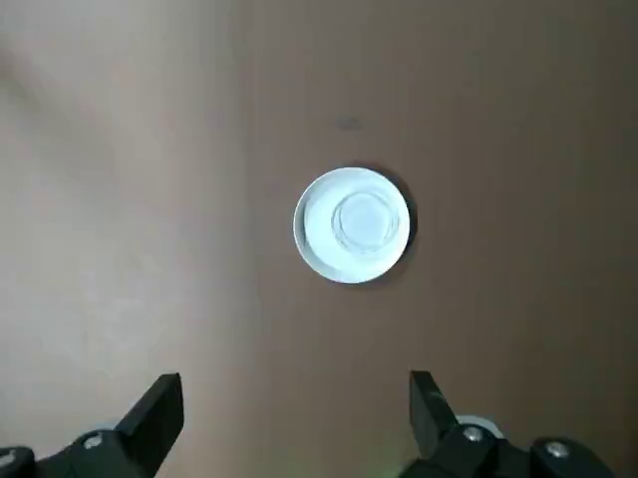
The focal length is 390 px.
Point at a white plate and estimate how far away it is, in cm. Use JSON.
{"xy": [351, 221], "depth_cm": 62.3}
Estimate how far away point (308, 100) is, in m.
0.603
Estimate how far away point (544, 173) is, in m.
0.607
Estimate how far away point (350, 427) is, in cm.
67.0
